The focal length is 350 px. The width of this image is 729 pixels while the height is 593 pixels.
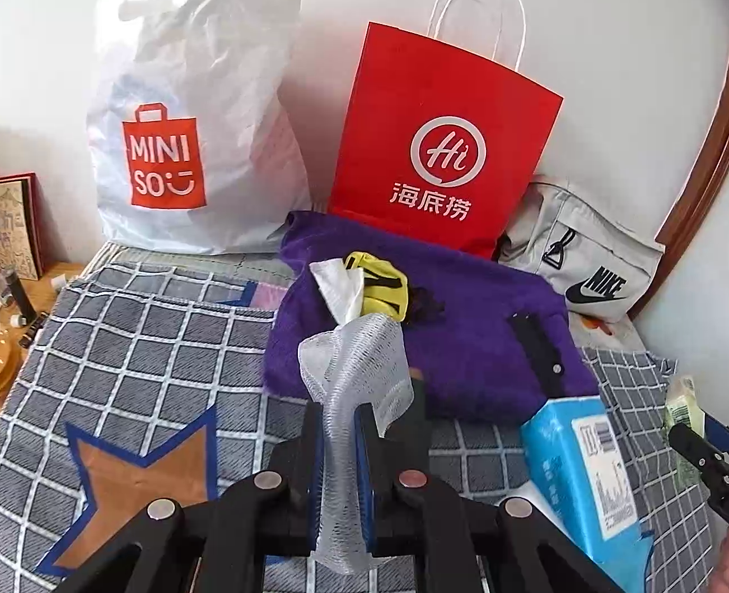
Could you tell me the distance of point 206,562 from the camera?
4.2 cm

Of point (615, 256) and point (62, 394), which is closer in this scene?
point (62, 394)

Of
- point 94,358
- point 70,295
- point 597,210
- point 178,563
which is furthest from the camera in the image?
point 597,210

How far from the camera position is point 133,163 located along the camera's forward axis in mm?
252

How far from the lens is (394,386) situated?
0.151m

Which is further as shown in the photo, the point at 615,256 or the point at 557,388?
the point at 615,256

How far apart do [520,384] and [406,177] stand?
0.261 meters

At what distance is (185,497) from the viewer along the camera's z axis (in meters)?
0.182

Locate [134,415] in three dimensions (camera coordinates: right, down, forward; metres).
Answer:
(-0.178, 0.089, 0.211)

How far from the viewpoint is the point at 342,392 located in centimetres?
13.0

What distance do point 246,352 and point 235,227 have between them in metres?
0.129

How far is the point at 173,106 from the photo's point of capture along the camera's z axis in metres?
0.214

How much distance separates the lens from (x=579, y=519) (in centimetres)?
19.1

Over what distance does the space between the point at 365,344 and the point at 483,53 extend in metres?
0.447

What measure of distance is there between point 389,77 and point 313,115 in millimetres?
150

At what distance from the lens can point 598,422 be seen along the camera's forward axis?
256mm

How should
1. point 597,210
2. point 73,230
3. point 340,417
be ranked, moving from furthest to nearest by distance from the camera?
point 73,230 > point 597,210 > point 340,417

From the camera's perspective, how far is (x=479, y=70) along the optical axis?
0.284 metres

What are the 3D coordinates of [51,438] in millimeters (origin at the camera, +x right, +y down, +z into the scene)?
(-240, 104, 164)

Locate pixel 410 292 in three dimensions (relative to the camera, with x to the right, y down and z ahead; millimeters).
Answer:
(49, -4, 368)

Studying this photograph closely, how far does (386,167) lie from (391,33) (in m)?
0.153

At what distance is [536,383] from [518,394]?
0.083 m

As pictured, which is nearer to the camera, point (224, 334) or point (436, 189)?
point (224, 334)
